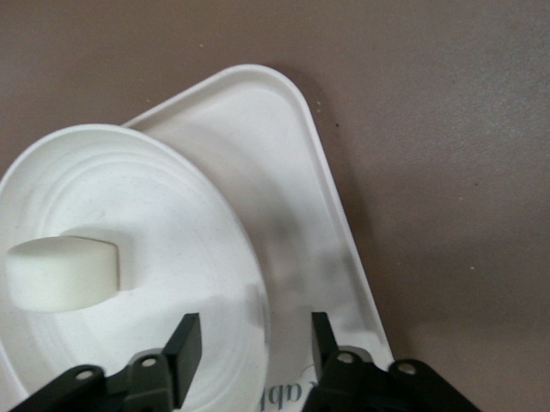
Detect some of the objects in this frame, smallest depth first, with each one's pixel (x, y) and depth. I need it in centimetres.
1. white rectangular tray: [248, 129], 16.7 cm
2. white cylindrical block: [62, 273], 17.0 cm
3. white round plate: [183, 250], 18.5 cm

